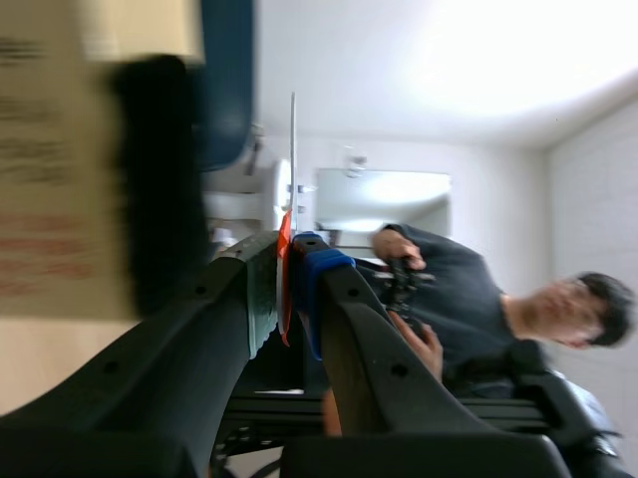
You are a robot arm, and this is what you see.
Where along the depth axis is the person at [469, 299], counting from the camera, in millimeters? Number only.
1053

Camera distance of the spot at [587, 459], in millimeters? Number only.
672

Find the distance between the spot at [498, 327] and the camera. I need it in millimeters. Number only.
1027

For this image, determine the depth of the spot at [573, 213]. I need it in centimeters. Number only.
241.1

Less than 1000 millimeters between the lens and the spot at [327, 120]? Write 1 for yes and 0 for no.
0

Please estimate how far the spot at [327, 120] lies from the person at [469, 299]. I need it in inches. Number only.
67.5

